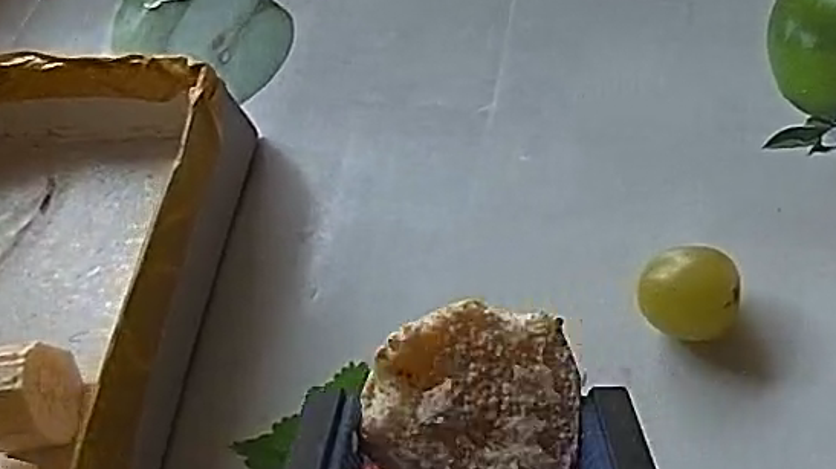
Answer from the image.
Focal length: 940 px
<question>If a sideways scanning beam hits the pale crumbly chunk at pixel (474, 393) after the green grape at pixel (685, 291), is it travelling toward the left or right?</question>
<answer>left</answer>
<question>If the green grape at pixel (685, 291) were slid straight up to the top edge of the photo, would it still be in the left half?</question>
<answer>no</answer>
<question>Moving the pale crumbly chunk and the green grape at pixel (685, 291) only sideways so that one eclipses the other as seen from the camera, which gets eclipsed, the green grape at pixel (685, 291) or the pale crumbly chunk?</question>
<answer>the green grape</answer>
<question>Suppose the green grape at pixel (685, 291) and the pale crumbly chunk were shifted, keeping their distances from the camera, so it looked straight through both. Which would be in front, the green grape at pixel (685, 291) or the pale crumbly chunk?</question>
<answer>the pale crumbly chunk</answer>
